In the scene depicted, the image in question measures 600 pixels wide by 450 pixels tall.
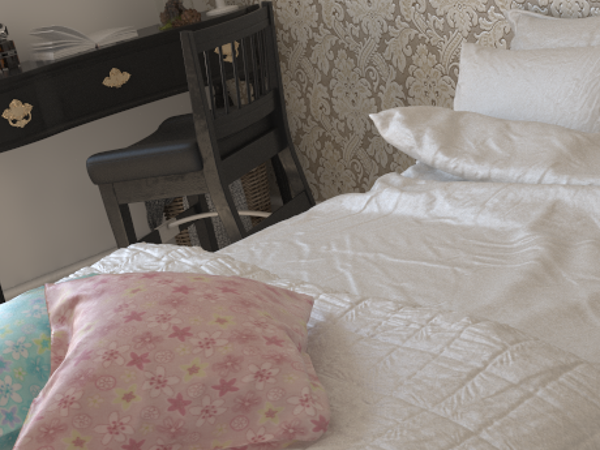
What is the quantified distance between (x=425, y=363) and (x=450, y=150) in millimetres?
971

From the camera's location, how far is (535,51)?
237 cm

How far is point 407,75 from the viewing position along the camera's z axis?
10.4 ft

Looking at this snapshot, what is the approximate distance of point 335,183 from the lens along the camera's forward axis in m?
3.65

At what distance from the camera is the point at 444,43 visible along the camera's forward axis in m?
3.00

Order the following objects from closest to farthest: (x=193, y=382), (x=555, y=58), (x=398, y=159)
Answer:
(x=193, y=382) → (x=555, y=58) → (x=398, y=159)

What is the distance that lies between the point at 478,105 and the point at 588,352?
1143mm

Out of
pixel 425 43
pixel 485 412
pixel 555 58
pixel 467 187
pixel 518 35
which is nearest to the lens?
pixel 485 412

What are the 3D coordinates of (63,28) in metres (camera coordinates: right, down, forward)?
(-0.70, -0.58, 3.43)

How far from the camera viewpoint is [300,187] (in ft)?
10.6

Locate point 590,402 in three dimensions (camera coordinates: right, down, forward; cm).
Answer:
(30, 18, 119)

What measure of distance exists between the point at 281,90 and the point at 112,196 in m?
0.55

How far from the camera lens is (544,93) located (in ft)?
7.48

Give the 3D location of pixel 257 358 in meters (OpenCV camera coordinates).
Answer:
(-0.05, 0.15, 1.30)

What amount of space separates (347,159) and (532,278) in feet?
6.40

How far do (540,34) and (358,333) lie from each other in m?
1.21

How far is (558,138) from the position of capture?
81.5 inches

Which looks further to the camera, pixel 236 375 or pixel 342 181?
pixel 342 181

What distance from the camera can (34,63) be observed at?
3432 millimetres

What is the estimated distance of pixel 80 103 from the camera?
131 inches

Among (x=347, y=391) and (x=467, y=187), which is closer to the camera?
(x=347, y=391)

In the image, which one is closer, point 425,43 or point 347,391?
point 347,391

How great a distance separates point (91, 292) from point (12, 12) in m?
2.35
